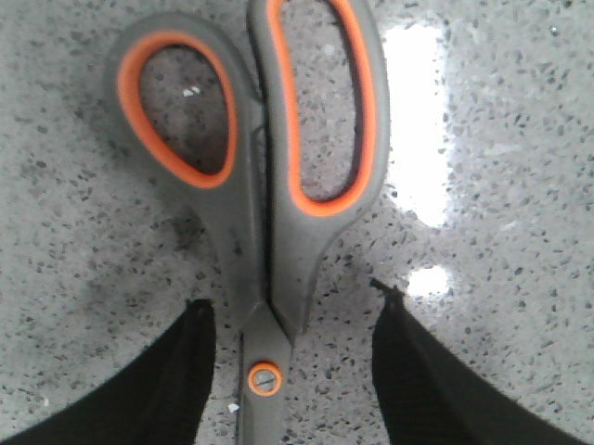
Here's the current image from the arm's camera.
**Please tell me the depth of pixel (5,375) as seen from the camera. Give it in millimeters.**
About 155mm

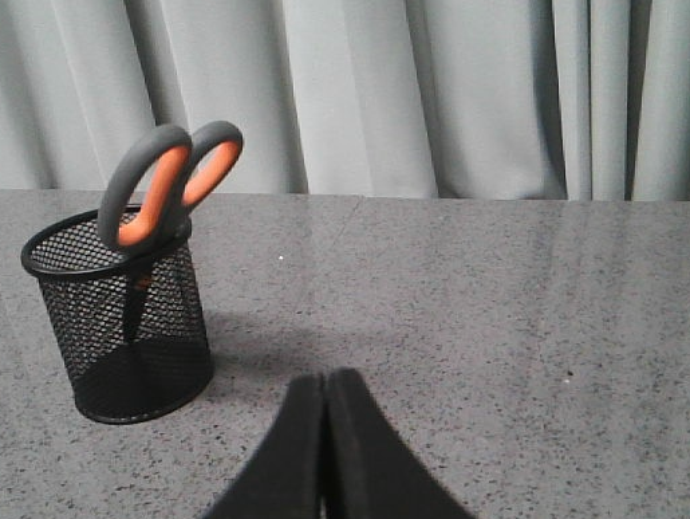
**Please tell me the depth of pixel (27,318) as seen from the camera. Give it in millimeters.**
About 476mm

